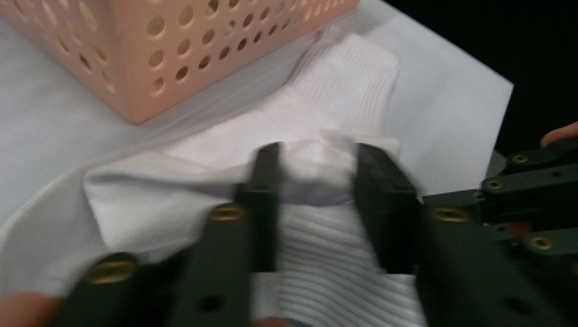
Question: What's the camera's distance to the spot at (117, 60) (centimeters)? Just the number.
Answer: 11.3

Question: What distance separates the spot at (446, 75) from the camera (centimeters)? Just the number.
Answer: 28.3

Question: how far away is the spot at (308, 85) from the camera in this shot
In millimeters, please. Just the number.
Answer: 201

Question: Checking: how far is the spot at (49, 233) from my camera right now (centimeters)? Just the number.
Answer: 8.9

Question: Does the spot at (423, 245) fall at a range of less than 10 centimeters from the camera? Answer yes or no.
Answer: yes

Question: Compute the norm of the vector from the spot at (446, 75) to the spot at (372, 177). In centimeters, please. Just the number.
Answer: 24.7

